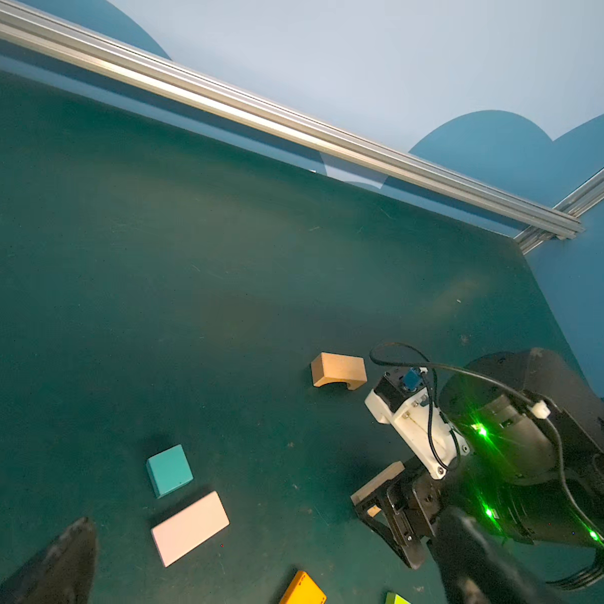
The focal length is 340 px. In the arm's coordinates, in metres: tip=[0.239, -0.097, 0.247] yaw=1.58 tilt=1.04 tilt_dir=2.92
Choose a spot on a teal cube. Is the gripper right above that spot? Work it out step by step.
Teal cube: pixel (169, 470)
Spot straight below the gripper: (160, 544)
Gap right in the image ≈ -0.002 m
Gap up in the image ≈ 0.050 m
Image right, in the arm's axes = (cos(yaw), sin(yaw)) = (cos(1.58), sin(1.58)) = (-0.009, 1.000)
Image up, in the arm's axes = (-sin(yaw), cos(yaw)) = (-1.000, -0.009)
Move = gap right * image right + gap up * image up = -0.002 * (-0.009, 1.000) + 0.050 * (-1.000, -0.009) = (-0.050, -0.002) m
New position = tip + move = (0.239, -0.097) + (-0.050, -0.002) = (0.189, -0.099) m
Distance to move = sqrt((-0.050)^2 + (-0.002)^2) = 0.050 m
Lined up (within 0.02 m)? 0.050 >= 0.02, so no
